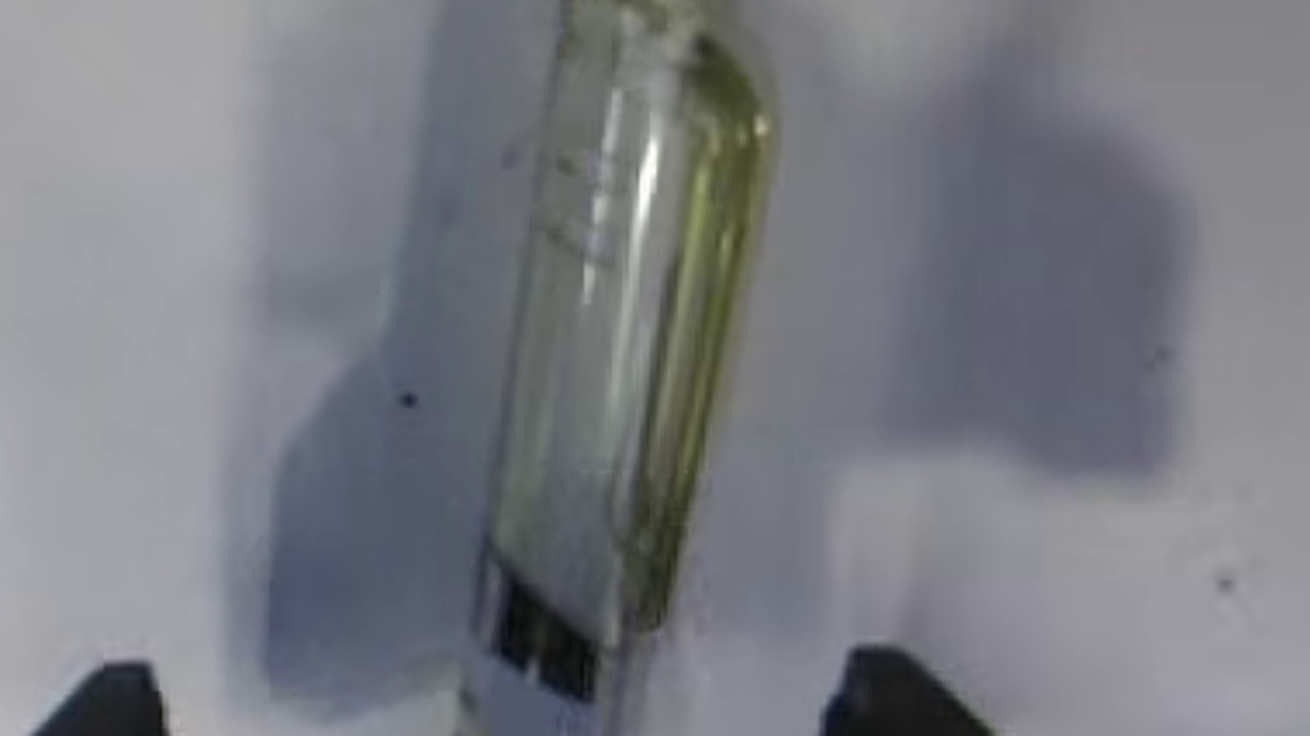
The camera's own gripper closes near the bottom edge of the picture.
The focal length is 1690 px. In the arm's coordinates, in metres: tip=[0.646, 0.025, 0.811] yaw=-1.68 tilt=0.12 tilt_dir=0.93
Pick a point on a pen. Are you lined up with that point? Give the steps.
Pen: pixel (575, 585)
Going straight down, the gripper lands at: (485, 671)
Gap right in the picture: about 0.006 m
Gap up in the picture: about 0.007 m
Picture right, in the arm's axes = (cos(yaw), sin(yaw)) = (cos(-1.68), sin(-1.68)) = (-0.109, -0.994)
Picture up, in the arm's axes = (-sin(yaw), cos(yaw)) = (0.994, -0.109)
Move = gap right * picture right + gap up * picture up = 0.006 * (-0.109, -0.994) + 0.007 * (0.994, -0.109) = (0.006, -0.007) m
New position = tip + move = (0.646, 0.025) + (0.006, -0.007) = (0.652, 0.018) m
Length of the move = sqrt(0.006^2 + (-0.007)^2) = 0.009 m
Lined up (within 0.02 m)? 0.009 < 0.02, so yes
